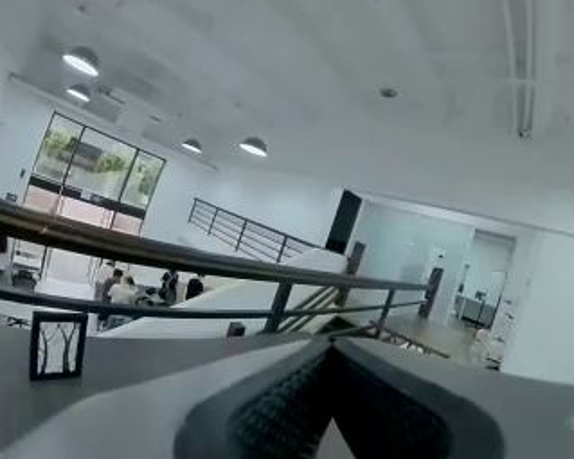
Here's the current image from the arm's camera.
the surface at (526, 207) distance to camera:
2.67 m.
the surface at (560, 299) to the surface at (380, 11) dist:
3.97 m.
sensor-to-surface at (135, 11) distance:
3.14 m.
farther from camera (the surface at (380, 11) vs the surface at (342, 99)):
The surface at (342, 99).
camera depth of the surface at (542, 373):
2.27 m.
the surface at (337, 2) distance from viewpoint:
2.29 m.
